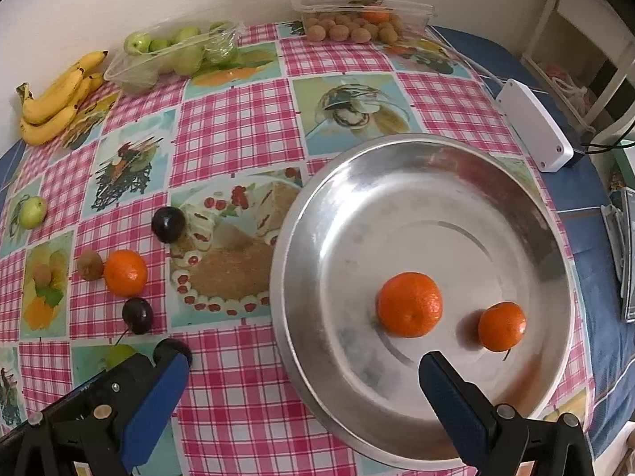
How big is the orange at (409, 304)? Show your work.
Physical span ≈ 3.8 cm
Opposite edges: (409, 271), (409, 337)
Apparent span = 337 - 271 = 66 px
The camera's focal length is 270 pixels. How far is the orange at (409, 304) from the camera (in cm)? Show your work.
Distance from the camera = focal length * physical span / apparent span = 270 * 3.8 / 66 = 15.5 cm
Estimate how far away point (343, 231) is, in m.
0.190
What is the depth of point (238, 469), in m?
0.152
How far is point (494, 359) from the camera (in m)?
0.160
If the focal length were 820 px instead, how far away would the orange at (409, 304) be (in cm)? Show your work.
Distance from the camera = focal length * physical span / apparent span = 820 * 3.8 / 66 = 47.2 cm
